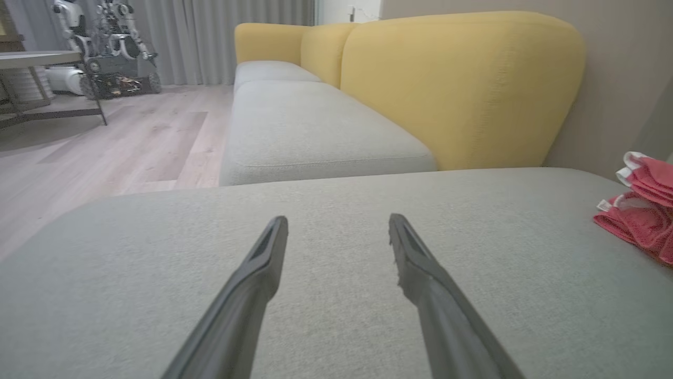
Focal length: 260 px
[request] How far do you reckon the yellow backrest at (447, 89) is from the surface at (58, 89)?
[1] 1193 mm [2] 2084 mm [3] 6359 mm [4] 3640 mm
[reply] 4
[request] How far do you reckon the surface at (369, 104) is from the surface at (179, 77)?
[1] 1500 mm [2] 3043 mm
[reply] 2
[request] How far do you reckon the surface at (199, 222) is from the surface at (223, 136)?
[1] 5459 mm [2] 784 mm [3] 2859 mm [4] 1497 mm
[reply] 4
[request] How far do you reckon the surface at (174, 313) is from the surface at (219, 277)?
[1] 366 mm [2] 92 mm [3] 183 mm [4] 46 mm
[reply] 4
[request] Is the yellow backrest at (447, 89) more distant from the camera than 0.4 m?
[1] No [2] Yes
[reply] 2
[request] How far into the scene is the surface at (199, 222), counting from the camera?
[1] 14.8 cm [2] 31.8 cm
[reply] 2
